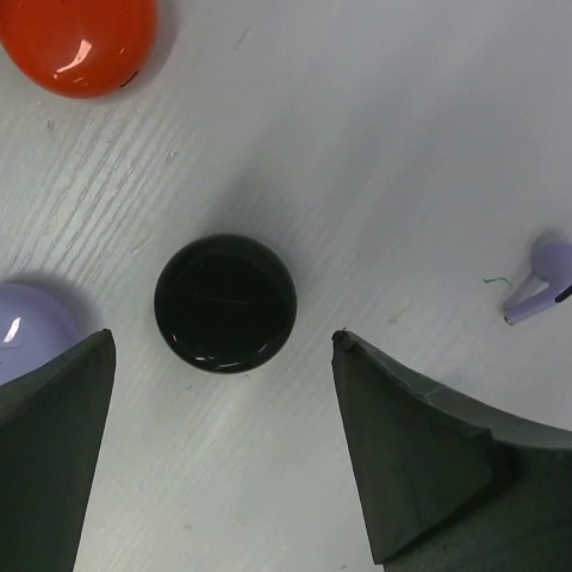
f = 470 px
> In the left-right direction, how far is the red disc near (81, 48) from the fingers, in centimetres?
left: 4.1
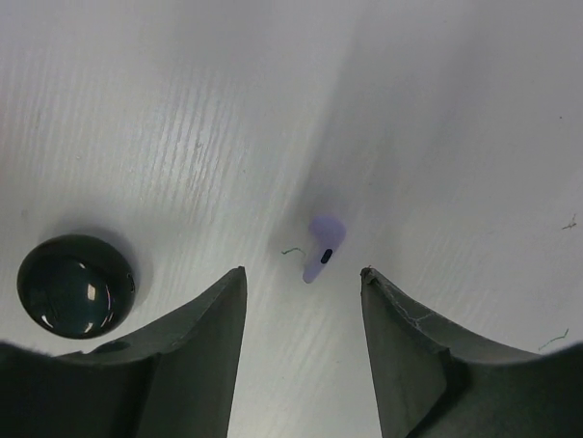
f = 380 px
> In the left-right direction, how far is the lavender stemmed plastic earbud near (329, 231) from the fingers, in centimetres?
right: 1.1
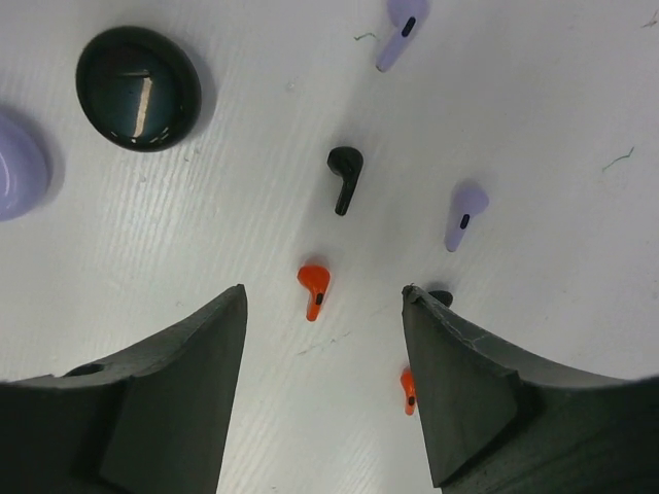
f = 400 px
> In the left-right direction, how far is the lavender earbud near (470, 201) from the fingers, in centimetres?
right: 6.9
